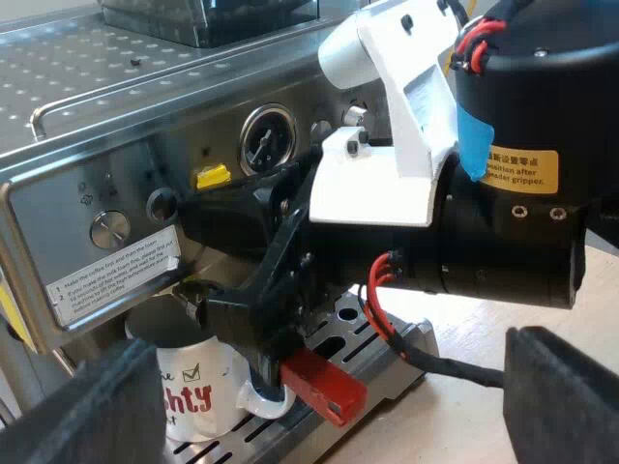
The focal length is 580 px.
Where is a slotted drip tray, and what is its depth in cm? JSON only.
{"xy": [363, 333], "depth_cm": 53.2}
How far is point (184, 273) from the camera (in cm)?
33.1
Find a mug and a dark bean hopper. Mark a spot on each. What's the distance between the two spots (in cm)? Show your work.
Mug: at (198, 391), depth ≈ 41.3 cm
Dark bean hopper: at (208, 19), depth ≈ 35.4 cm
Difference across the image ≈ 23.9 cm
Depth difference = 41.3 - 35.4 = 5.9 cm
Distance = √(difference across the image² + depth difference²) = √(23.9² + 5.9²) = 24.6 cm
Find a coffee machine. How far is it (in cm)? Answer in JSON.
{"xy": [87, 126], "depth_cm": 26.3}
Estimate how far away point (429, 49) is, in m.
0.245
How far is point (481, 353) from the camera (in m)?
0.584
